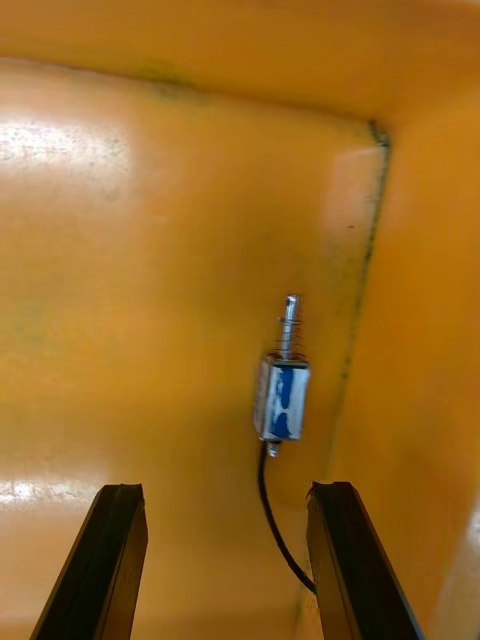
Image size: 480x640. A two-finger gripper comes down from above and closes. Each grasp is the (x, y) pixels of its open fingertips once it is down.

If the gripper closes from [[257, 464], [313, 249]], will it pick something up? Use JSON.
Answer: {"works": true}

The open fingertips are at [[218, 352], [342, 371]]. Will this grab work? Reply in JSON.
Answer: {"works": false, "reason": "blocked"}

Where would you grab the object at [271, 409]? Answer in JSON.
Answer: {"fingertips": [[241, 369], [314, 367]]}

